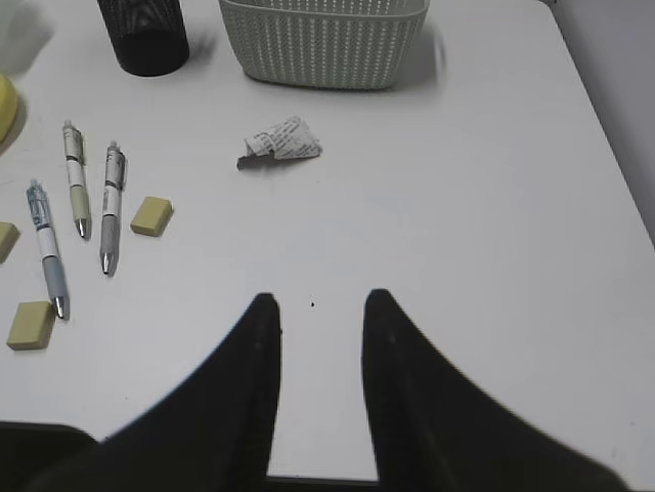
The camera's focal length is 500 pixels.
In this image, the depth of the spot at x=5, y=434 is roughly 31 cm.
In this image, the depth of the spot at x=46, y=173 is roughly 44 cm.
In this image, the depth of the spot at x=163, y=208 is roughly 40 cm.
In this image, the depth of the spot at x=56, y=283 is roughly 36 cm.
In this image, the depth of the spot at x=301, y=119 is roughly 46 cm.
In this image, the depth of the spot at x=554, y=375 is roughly 34 cm.
